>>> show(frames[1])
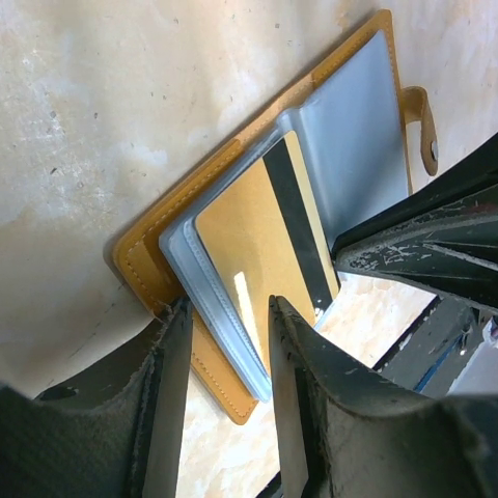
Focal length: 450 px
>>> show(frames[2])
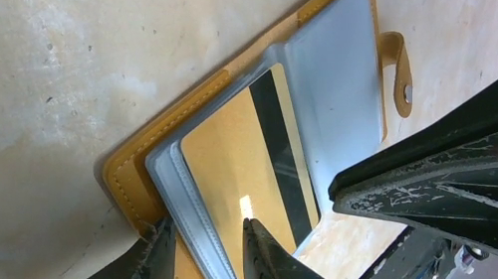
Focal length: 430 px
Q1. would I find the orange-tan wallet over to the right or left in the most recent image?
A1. left

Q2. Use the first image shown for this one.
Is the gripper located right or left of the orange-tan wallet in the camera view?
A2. right

